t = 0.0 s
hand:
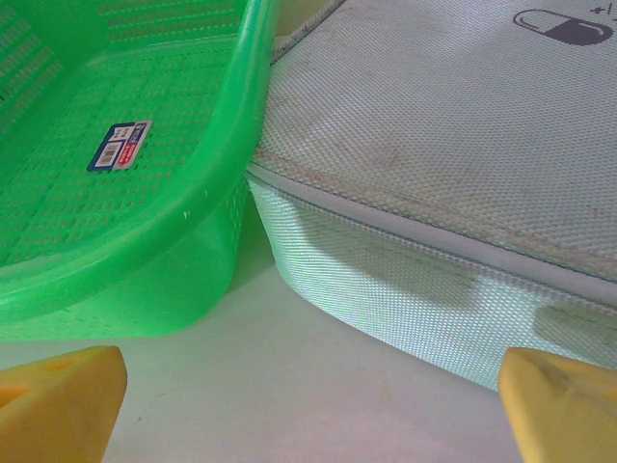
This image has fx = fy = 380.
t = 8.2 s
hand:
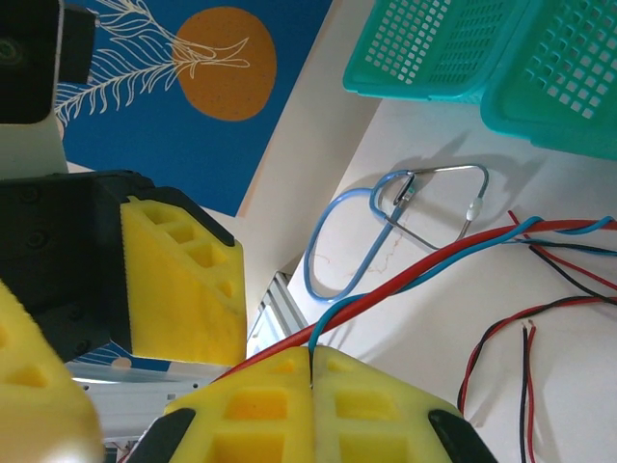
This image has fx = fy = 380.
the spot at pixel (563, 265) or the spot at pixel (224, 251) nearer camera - The spot at pixel (224, 251).
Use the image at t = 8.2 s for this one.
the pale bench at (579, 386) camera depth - 0.28 m.
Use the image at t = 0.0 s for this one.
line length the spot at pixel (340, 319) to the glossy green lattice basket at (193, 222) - 0.09 m.
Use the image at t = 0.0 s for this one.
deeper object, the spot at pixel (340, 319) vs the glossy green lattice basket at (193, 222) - The spot at pixel (340, 319).
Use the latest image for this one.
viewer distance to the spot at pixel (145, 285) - 0.12 m.
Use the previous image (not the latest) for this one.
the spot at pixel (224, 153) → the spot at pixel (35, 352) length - 0.16 m.
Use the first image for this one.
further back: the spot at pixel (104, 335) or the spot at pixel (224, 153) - The spot at pixel (104, 335).
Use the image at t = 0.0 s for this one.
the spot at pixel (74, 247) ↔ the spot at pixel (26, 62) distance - 0.34 m.
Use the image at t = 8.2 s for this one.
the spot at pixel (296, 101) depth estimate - 0.63 m.
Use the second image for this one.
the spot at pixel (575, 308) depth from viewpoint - 0.30 m.
